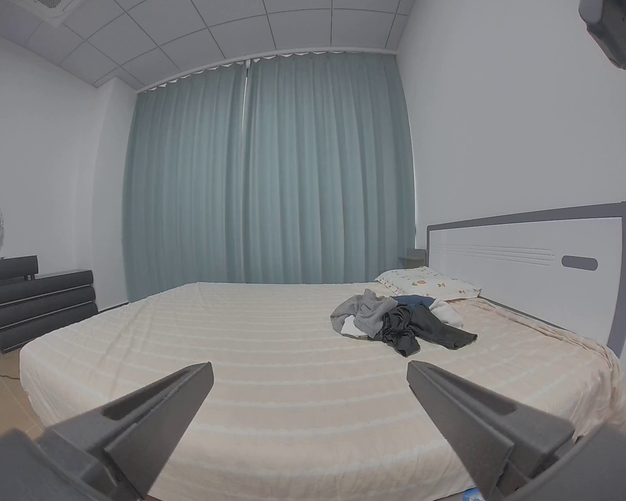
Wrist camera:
the spot at (x=302, y=394) or the spot at (x=400, y=138) nearer to camera
the spot at (x=302, y=394)
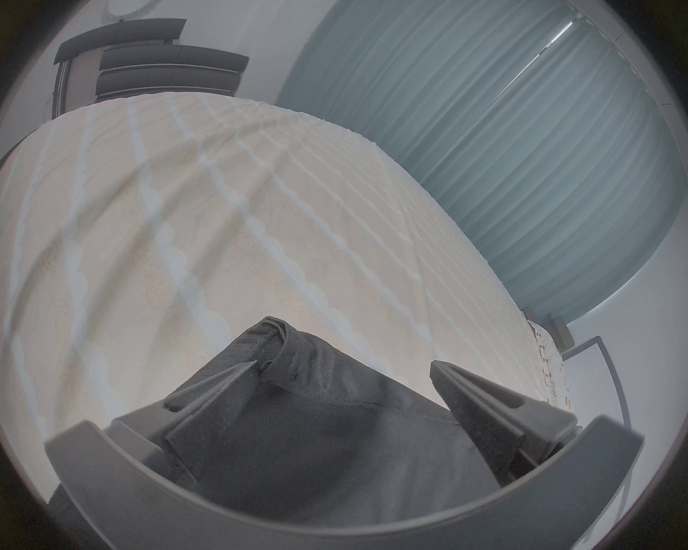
the spot at (x=218, y=138) or the spot at (x=393, y=352) nearer to camera
the spot at (x=393, y=352)
